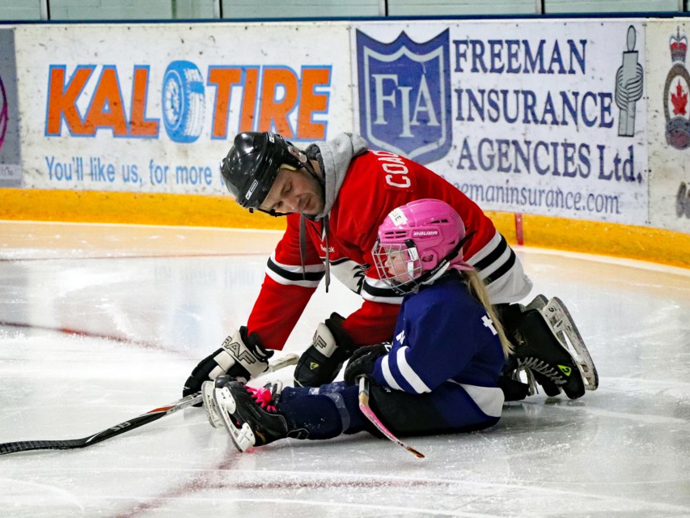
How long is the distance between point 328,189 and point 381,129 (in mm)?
7424

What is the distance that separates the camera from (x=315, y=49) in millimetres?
14390

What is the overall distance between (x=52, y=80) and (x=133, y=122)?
754 mm

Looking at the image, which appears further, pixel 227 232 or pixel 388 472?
pixel 227 232

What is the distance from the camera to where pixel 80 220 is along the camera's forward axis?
52.0ft

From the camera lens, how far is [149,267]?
40.9 ft

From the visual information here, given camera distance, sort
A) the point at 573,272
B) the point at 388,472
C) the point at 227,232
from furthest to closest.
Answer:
the point at 227,232 > the point at 573,272 > the point at 388,472

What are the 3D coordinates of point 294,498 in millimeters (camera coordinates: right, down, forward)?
(-125, 594, 5796)

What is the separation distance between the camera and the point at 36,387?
8.11 m

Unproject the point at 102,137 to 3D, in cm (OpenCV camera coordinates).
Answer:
(-163, -82, 1570)

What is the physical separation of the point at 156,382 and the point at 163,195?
24.0 feet

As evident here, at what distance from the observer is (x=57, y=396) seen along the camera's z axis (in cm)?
785

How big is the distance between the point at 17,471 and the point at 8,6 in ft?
34.3

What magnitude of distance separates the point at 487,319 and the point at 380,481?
2.24 feet

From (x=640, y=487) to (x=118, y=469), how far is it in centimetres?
144

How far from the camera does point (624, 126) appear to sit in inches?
474

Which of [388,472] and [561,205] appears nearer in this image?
[388,472]

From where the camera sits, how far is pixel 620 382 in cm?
785

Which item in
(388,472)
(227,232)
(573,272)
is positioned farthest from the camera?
(227,232)

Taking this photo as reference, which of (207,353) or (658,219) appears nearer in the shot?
(207,353)

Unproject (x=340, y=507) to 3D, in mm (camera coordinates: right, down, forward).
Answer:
(-10, 603, 5652)

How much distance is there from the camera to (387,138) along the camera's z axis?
14.1 m

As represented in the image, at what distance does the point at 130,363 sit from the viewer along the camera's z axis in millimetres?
8715
